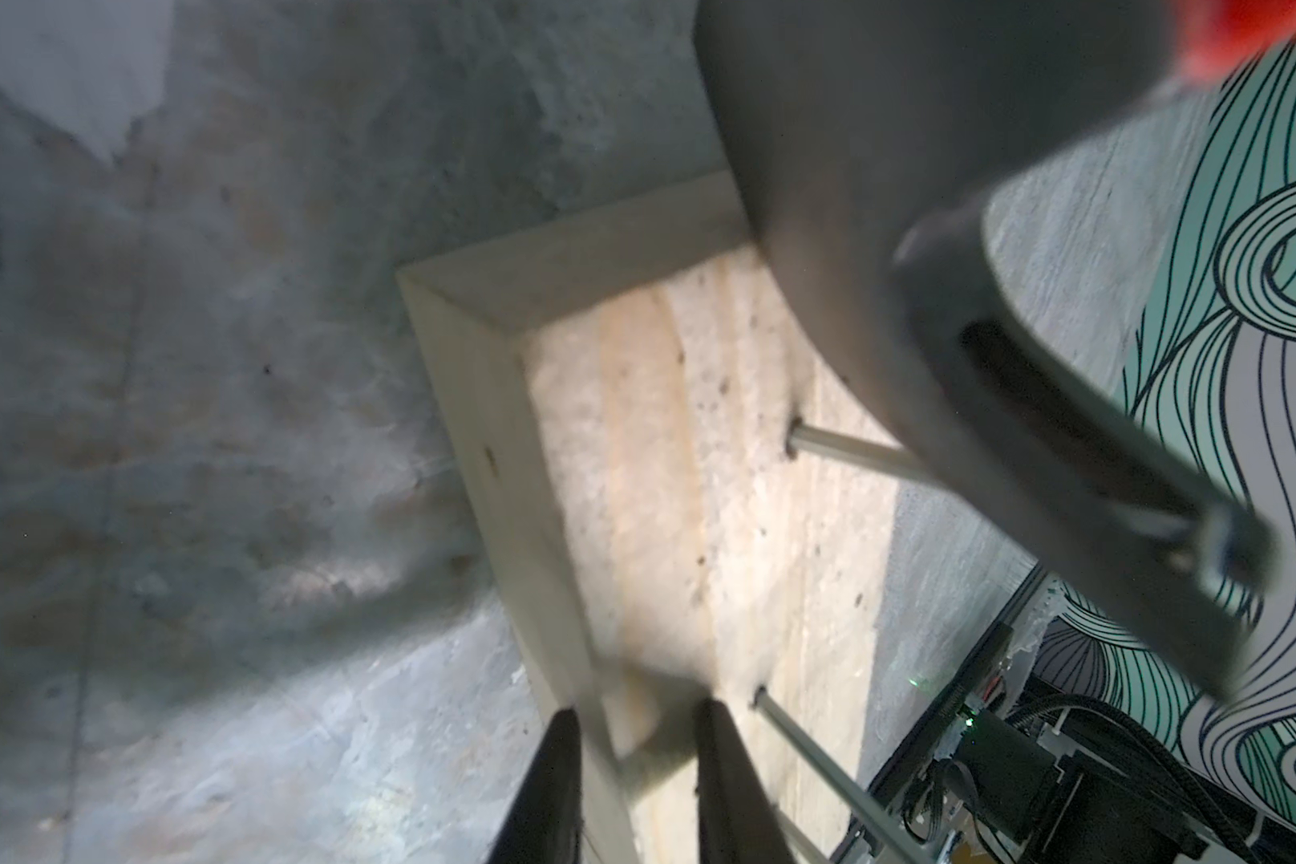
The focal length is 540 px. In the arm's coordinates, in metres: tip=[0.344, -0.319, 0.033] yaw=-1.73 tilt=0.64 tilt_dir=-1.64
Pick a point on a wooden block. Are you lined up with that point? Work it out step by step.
Wooden block: at (625, 364)
Going straight down, the gripper lands at: (633, 722)
Gap right in the picture ≈ -0.009 m
Gap up in the picture ≈ 0.066 m
Picture right, in the arm's axes = (cos(yaw), sin(yaw)) = (cos(-1.73), sin(-1.73)) = (-0.159, -0.987)
Picture up, in the arm's axes = (-sin(yaw), cos(yaw)) = (0.987, -0.159)
Move = gap right × picture right + gap up × picture up = -0.009 × (-0.159, -0.987) + 0.066 × (0.987, -0.159) = (0.067, -0.002) m
New position = tip + move = (0.344, -0.319) + (0.067, -0.002) = (0.411, -0.321) m
Distance to move = √(0.067² + (-0.002)²) = 0.067 m
Lined up (within 0.02 m)? 0.067 ≥ 0.02, so no
